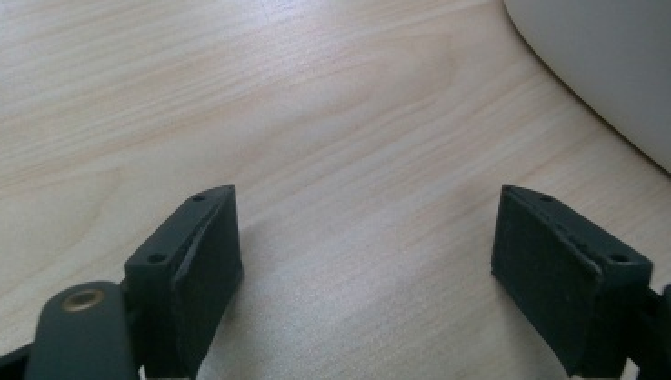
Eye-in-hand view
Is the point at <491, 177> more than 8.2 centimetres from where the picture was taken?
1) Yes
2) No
1)
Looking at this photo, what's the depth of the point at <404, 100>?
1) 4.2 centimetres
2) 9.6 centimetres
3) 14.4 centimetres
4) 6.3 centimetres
3)
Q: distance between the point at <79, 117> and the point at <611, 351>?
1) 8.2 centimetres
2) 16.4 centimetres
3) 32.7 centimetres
2)
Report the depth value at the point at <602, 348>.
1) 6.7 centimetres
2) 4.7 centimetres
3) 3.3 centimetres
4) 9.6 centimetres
1)
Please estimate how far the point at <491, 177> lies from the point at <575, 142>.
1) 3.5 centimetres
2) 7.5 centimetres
1)
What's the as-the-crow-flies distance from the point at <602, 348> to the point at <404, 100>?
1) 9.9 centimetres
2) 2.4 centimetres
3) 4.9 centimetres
1)
